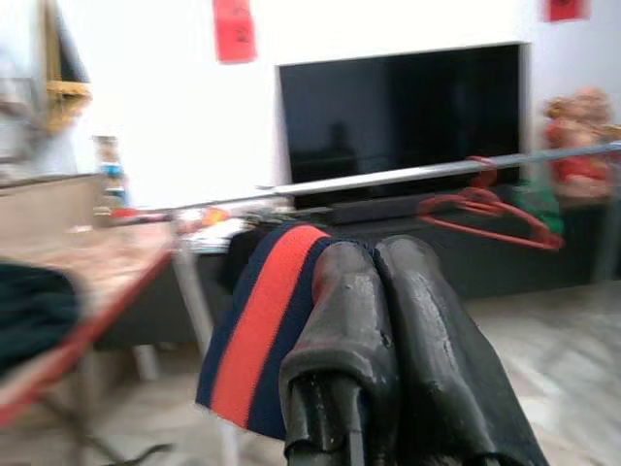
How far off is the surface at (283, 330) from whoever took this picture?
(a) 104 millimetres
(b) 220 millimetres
(a)
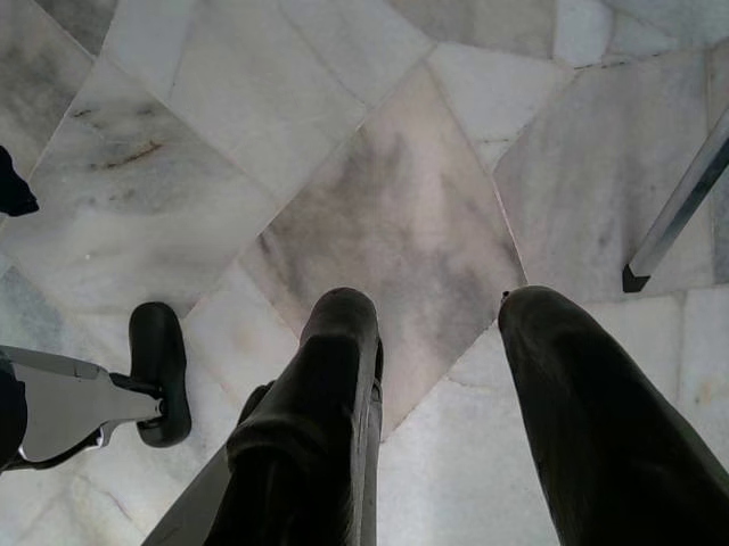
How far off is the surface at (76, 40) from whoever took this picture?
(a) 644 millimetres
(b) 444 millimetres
(a)
